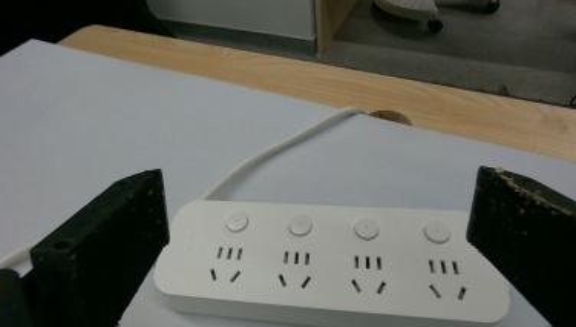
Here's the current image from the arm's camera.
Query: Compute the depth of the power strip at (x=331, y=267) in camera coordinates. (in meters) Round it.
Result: 0.20 m
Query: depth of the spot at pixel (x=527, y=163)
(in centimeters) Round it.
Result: 28 cm
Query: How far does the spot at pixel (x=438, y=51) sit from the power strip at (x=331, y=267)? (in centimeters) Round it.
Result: 146 cm
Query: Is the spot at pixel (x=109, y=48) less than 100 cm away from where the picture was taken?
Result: Yes
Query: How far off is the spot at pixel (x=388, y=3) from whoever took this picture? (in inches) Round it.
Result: 61 in
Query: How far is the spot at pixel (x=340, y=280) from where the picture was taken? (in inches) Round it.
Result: 8 in
